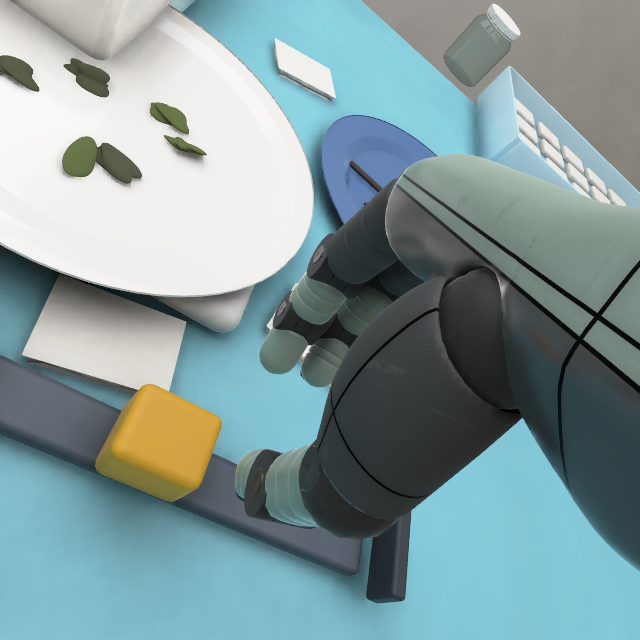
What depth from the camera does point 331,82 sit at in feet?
2.092

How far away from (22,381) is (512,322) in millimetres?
265

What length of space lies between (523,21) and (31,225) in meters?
2.415

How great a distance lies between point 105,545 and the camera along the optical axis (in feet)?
0.855

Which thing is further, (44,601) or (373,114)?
(373,114)

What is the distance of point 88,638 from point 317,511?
0.196 meters

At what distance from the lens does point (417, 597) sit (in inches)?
14.06

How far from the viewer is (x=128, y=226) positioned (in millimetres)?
323

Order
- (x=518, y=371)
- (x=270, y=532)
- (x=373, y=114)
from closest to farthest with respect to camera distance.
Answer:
(x=518, y=371)
(x=270, y=532)
(x=373, y=114)

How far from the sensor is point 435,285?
0.098 meters

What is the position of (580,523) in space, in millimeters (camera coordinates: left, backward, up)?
(-273, -514, -213)

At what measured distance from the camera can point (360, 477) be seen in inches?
4.26

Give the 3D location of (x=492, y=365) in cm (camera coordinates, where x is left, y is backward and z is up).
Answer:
(-3.1, -8.7, -0.8)

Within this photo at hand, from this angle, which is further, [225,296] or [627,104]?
[627,104]

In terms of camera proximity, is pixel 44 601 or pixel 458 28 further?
pixel 458 28

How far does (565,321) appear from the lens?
0.073 m

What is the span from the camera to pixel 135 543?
0.269 m

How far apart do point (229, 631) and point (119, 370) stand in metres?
0.163

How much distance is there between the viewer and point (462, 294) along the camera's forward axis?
9.3cm

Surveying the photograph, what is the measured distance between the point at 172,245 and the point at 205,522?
0.180 meters

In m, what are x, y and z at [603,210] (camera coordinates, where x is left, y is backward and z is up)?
(-0.047, -0.081, 0.018)

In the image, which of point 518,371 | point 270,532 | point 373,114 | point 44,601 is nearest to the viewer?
point 518,371

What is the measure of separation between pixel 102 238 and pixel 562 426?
0.976ft
